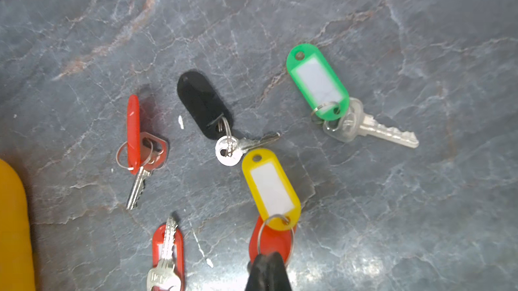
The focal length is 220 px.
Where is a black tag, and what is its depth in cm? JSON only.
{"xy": [200, 99], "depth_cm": 14.4}
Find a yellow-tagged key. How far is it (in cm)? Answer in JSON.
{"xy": [275, 195], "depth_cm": 12.1}
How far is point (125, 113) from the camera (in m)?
0.16
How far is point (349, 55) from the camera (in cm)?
13.3
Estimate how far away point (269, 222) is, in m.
0.12
